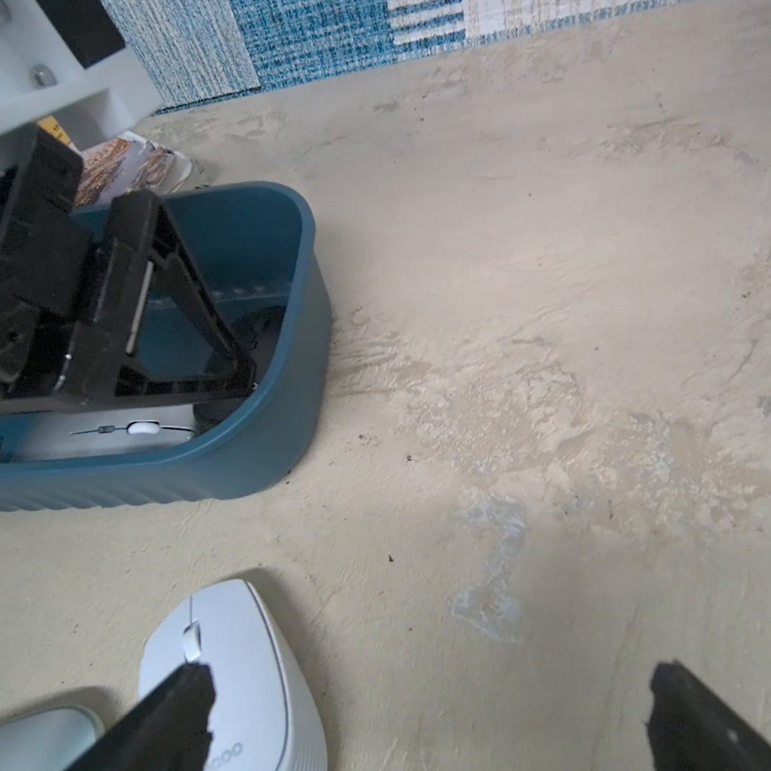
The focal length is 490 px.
[INFO] fingertip-to-white mouse located at (266, 764) lateral offset: left: 0.056m
[INFO] forward distance from the jaw tips along the gripper's axis to the white mouse located at (266, 764): 0.037m
[INFO] required vertical fingertip shift to the white mouse located at (266, 764), wrist frame: down: 0.085m
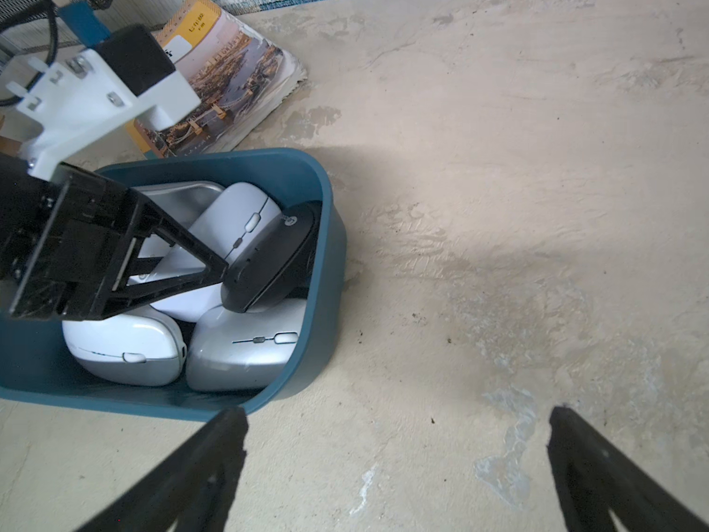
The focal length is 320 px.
[INFO] fingertip-to-black mouse located at (276, 263) lateral offset: left: 0.085m
[INFO] forward distance from the jaw tips along the gripper's axis to the storage box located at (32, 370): 0.099m
